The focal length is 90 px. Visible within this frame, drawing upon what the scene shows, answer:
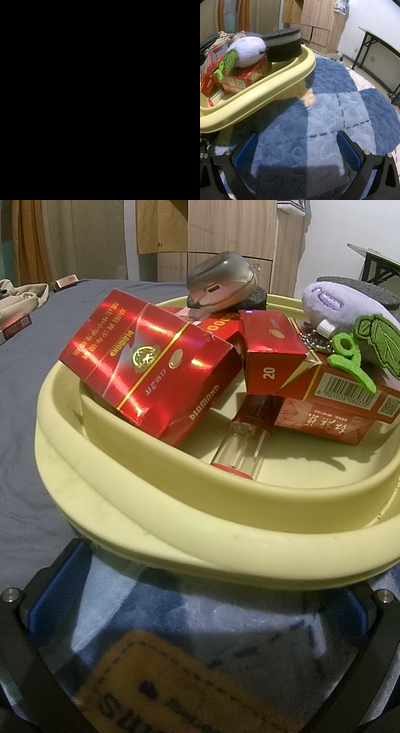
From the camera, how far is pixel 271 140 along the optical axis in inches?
4.43

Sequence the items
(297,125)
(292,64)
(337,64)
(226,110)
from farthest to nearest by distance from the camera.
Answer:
1. (337,64)
2. (292,64)
3. (297,125)
4. (226,110)

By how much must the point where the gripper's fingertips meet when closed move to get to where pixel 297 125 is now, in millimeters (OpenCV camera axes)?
(-1, -10, 2)

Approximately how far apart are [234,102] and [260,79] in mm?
78

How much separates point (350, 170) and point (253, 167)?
0.122 m

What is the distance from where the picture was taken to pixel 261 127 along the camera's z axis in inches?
4.81

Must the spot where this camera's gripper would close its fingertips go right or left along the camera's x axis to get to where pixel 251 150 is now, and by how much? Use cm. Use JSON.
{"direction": "left", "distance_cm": 5.1}

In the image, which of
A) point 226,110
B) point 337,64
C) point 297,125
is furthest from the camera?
point 337,64

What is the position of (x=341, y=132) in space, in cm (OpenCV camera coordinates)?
(5.4, 4.2, 11.1)

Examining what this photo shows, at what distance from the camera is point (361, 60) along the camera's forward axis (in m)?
1.546

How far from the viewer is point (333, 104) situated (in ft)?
0.512

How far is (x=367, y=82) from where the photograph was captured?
0.196 metres

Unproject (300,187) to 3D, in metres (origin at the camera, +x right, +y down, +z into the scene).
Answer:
(0.001, 0.100, 0.076)

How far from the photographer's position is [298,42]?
6.13 inches

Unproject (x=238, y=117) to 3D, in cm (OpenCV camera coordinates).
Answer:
(-7.5, 2.0, 9.9)

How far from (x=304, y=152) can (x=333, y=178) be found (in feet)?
0.171

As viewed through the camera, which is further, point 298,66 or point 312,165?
point 298,66

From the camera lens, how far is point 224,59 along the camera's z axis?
4.16 inches

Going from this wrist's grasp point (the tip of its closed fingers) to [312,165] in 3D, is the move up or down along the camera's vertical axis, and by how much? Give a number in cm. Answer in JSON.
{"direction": "down", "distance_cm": 3.3}

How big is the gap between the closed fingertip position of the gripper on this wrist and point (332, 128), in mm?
49

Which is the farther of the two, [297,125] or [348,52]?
[348,52]

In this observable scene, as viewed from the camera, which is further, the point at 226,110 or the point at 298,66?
the point at 298,66

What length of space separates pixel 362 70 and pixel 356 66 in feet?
0.509

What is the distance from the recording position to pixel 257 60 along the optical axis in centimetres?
13.3

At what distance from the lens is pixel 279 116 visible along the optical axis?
135 millimetres

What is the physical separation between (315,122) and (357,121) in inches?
2.85

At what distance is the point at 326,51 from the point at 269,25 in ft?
4.534
